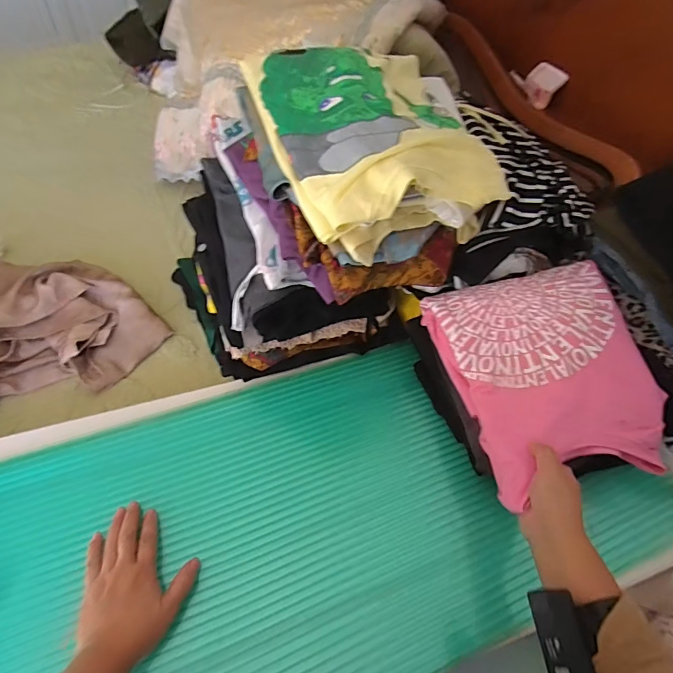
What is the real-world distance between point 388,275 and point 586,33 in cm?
67.7

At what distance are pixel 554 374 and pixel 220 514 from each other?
0.465 meters

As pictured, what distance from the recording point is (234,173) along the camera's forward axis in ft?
2.049

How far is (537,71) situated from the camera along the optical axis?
90.3 centimetres

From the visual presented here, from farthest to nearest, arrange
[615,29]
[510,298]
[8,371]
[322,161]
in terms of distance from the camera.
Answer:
[615,29]
[8,371]
[510,298]
[322,161]

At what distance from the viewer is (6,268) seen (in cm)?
78.1

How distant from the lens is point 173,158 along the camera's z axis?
997 millimetres

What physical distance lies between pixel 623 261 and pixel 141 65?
145.8 cm

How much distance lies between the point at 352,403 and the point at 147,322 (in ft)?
1.302

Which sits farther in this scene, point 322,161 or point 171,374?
point 171,374

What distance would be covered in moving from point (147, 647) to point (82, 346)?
458 mm

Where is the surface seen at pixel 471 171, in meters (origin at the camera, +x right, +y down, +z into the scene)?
(0.151, -0.185, 0.487)

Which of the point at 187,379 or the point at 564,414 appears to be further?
the point at 187,379

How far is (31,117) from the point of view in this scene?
4.177 feet

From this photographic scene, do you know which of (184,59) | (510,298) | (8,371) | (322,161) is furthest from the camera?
(184,59)

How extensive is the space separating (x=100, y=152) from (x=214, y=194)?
0.821 metres

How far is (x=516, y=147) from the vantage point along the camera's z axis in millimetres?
633

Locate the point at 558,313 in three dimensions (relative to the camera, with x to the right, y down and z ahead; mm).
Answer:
(296, -30, 578)

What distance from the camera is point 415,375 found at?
0.677 m

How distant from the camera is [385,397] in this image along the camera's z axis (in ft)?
2.118

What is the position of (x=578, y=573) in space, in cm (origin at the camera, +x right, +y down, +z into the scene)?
(21.2, 20.8, 38.0)

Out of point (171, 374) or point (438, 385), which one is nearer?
point (438, 385)

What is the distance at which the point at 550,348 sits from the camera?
1.867 ft
